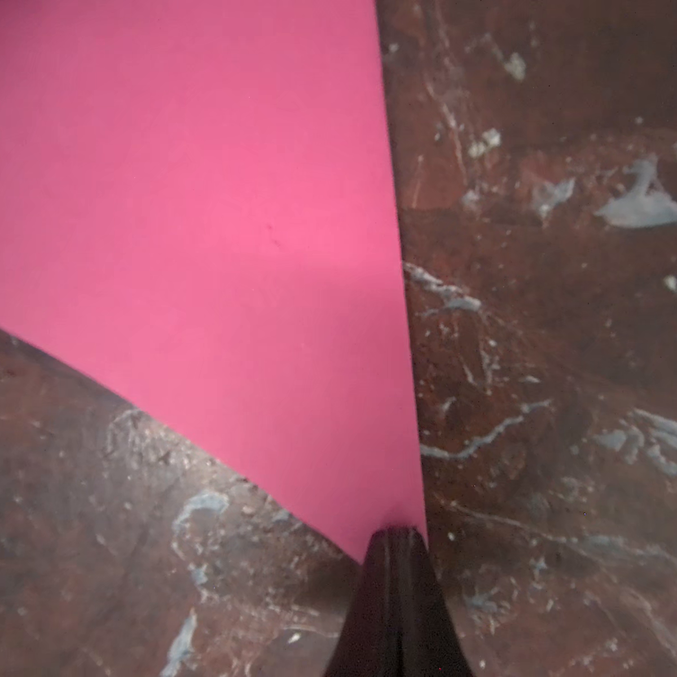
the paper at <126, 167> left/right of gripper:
left
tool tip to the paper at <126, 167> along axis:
2.3 cm
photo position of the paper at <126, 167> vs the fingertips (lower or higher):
higher
